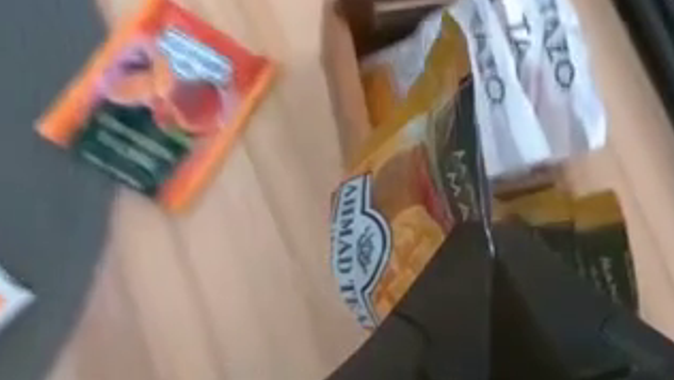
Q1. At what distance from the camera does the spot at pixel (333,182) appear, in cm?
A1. 29.7 centimeters

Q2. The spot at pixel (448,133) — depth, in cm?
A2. 12.3 centimeters

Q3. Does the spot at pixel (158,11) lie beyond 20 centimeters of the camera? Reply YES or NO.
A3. YES

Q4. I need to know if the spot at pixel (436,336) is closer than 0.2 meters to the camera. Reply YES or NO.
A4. YES

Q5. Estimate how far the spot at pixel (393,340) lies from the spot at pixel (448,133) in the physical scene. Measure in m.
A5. 0.062 meters

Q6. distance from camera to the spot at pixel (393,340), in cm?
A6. 6.9 centimeters

